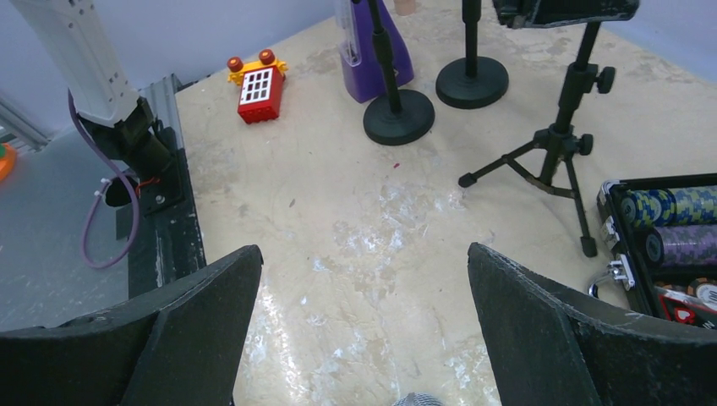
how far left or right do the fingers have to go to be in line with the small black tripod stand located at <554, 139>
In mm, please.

right: 192

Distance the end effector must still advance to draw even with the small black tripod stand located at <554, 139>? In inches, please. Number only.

8.6

